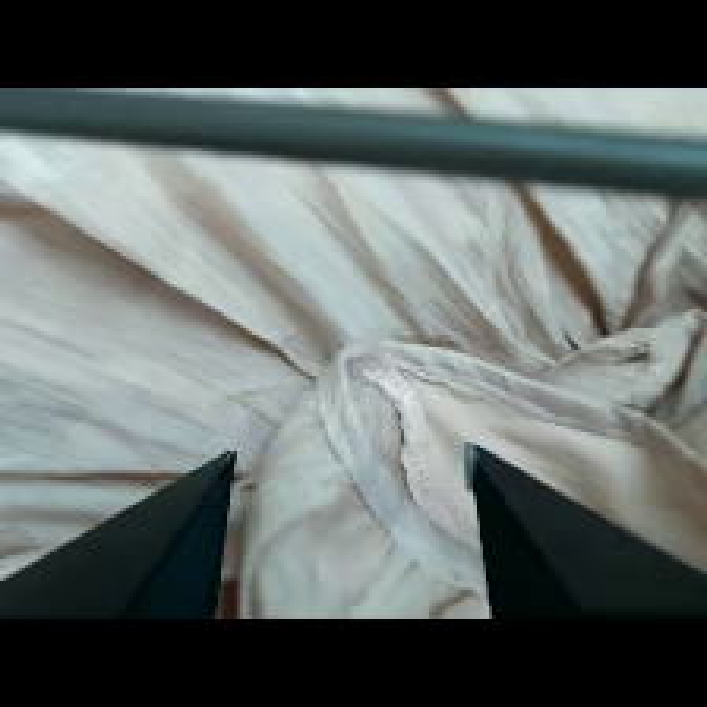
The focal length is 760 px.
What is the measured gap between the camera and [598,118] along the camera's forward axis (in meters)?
0.270

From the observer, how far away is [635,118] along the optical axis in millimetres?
272

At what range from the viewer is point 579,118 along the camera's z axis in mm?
269
